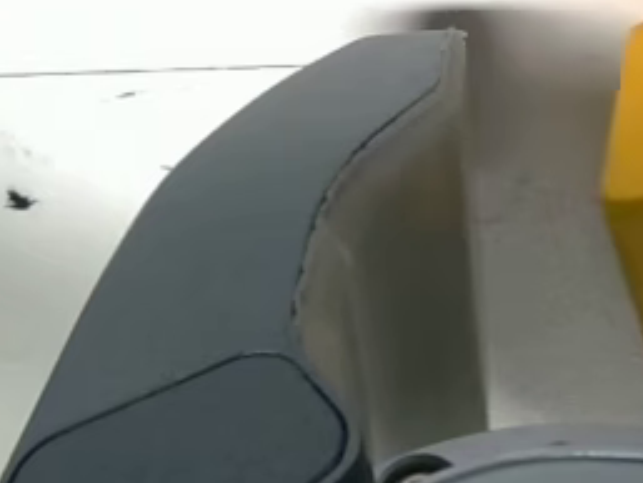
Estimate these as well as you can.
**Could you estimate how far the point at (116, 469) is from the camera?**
73 mm.

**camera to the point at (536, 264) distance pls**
169 mm.

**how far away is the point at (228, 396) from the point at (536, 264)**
104 mm.

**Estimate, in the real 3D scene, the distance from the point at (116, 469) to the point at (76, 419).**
7 mm.

